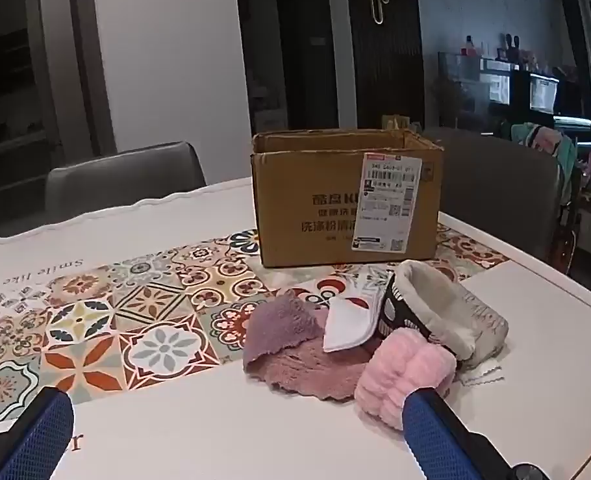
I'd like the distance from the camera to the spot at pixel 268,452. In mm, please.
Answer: Around 262mm.
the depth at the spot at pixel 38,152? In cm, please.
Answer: Around 287.6cm.
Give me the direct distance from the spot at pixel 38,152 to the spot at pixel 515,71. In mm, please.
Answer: Around 4489mm.
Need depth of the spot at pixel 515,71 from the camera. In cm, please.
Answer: Around 327.0cm.
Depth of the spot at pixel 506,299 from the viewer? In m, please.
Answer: Around 0.434m.
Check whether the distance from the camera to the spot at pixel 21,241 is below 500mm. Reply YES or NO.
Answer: NO.
